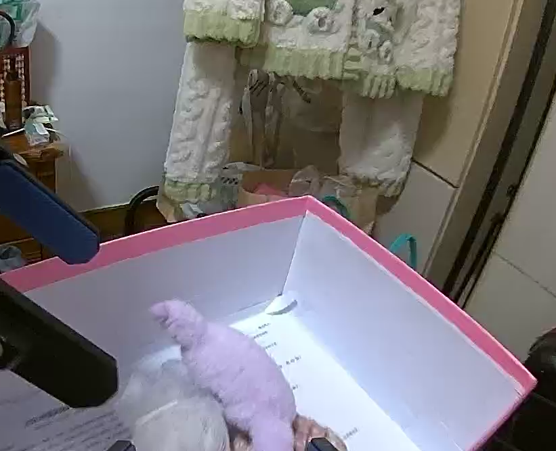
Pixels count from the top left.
In terms of distance to the camera, between the box at (160,238) and the spot at pixel (78,110) the larger belongs to the spot at pixel (78,110).
Comparing the spot at pixel (212,294) and the purple plush at (234,376), the smaller distance from the camera belongs to the purple plush at (234,376).
The spot at pixel (129,357) appears at a camera distance of 322 mm.
The spot at pixel (130,144) appears at a camera distance of 1499 mm.
Between the spot at pixel (522,275) and the spot at pixel (37,406), the one lying at greater depth is the spot at pixel (522,275).
Looking through the camera, the spot at pixel (349,119) is about 1146 mm away.
